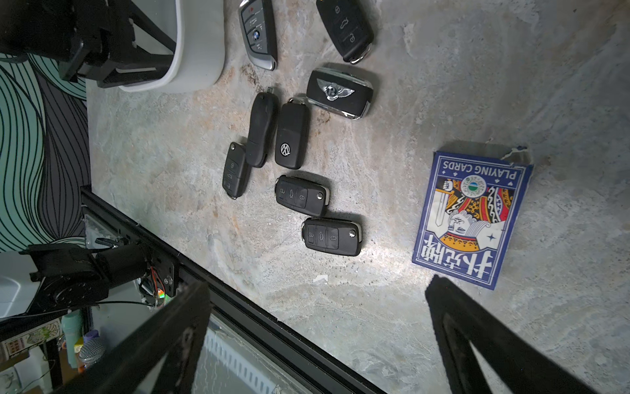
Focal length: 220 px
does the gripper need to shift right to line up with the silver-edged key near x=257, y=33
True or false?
false

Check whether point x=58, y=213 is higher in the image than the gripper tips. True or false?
true

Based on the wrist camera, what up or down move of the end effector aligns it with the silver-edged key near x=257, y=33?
up 0.128 m

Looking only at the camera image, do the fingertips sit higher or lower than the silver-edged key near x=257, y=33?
lower

